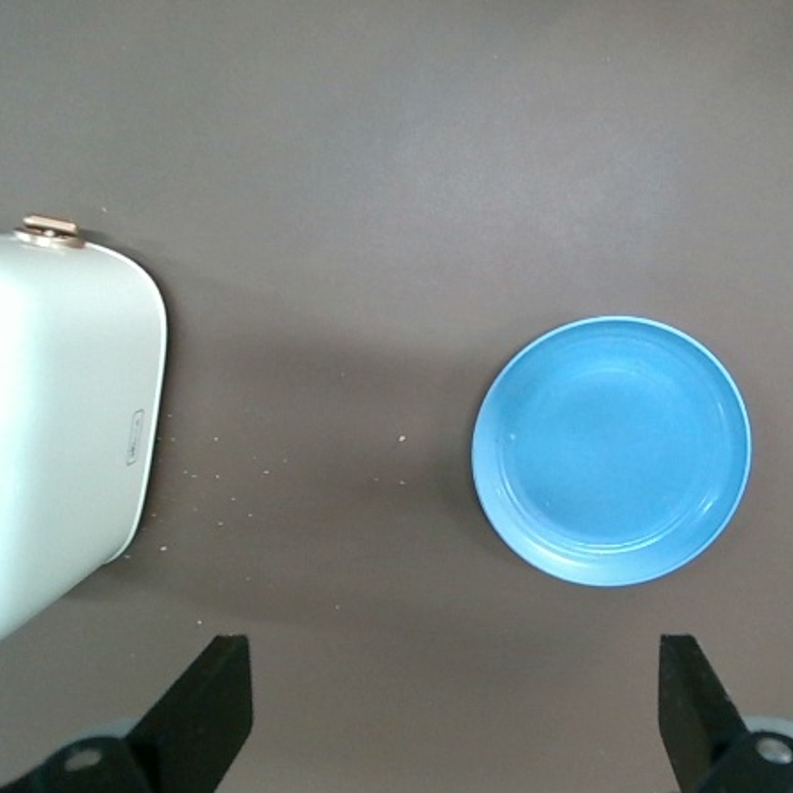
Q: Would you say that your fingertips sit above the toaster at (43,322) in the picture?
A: No.
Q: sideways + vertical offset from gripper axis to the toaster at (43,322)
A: Shift 21.9 centimeters to the left and 7.9 centimeters up.
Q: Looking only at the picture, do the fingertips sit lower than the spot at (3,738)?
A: No.
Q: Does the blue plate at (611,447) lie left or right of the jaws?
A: Right for the blue plate at (611,447).
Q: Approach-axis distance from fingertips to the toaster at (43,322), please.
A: Roughly 18.7 centimeters ahead of the tips.
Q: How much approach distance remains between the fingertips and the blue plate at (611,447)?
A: It's 34.7 centimeters.
